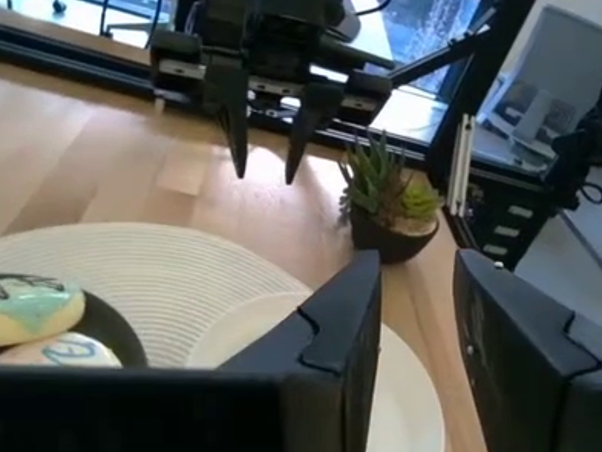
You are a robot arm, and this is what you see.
**Question:** How much left-right adjustment before the fingers are lined up with the white plate seen at (408, 419)?
1: 1.1 inches to the left 2: 1.1 inches to the right
**Answer:** 2

**Question:** Compute the distance along the gripper's forward axis from the finger tips to the white plate seen at (408, 419).
1: 8.2 inches 2: 4.5 inches 3: 14.8 inches 4: 2.5 inches
**Answer:** 1

**Question:** up or down in the picture so the gripper points at the white plate seen at (408, 419)
1: down 2: up
**Answer:** 1

